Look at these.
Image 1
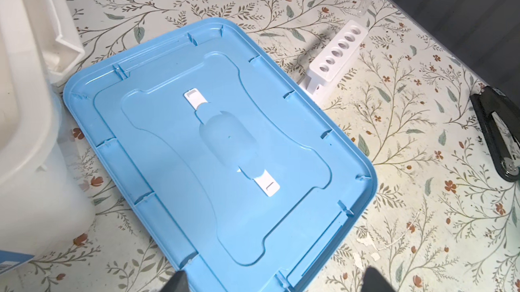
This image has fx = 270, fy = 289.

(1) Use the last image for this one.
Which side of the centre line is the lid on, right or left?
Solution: Left.
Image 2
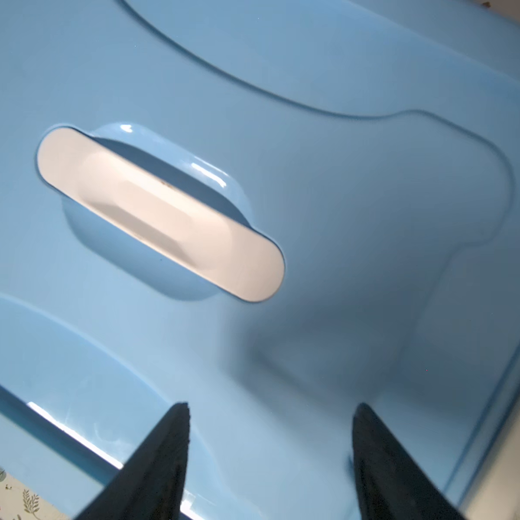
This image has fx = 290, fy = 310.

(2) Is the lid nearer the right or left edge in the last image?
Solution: Right.
